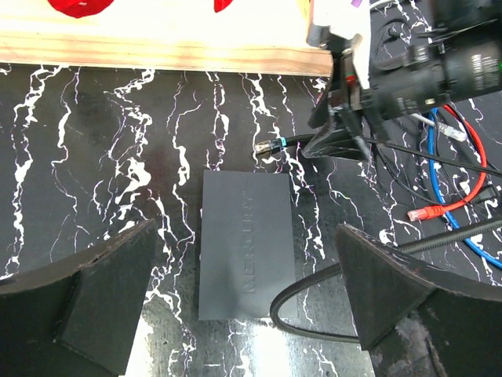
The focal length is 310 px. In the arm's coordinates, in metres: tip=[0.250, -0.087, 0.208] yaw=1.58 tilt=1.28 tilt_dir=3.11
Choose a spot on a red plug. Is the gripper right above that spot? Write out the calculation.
Red plug: at (420, 214)
Spot straight below the gripper: (222, 278)
Gap right in the image: about 0.250 m
Gap up in the image: about 0.090 m
Image right, in the arm's axes = (cos(yaw), sin(yaw)) = (cos(1.58), sin(1.58)) = (-0.009, 1.000)
Image up, in the arm's axes = (-sin(yaw), cos(yaw)) = (-1.000, -0.009)
Move = gap right * image right + gap up * image up = 0.250 * (-0.009, 1.000) + 0.090 * (-1.000, -0.009) = (-0.092, 0.249) m
New position = tip + move = (0.250, -0.087) + (-0.092, 0.249) = (0.158, 0.162) m
Distance to move = sqrt((-0.092)^2 + 0.249^2) = 0.265 m
Lined up (within 0.02 m)? 0.265 >= 0.02, so no
